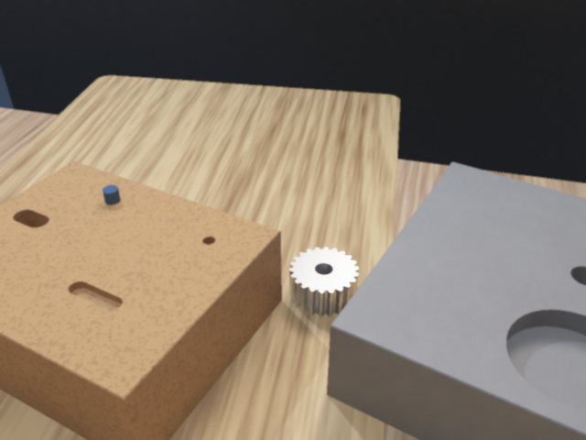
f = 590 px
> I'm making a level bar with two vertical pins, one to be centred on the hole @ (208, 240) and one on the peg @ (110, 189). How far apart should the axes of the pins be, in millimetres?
59 millimeters.
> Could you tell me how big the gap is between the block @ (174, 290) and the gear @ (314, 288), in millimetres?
4 millimeters.
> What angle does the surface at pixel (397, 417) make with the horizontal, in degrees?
90 deg.
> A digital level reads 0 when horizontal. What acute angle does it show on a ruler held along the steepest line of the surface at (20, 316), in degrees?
0 deg.
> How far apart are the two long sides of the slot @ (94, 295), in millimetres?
8 millimeters.
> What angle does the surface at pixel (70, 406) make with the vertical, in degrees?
0 deg.
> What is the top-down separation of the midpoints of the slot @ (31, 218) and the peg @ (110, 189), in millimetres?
38 millimeters.
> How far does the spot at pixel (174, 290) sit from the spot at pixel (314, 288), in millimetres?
71 millimeters.
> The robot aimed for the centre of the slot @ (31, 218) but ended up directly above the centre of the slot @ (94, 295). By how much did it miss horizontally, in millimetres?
68 millimeters.
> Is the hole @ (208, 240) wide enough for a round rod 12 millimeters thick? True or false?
False.
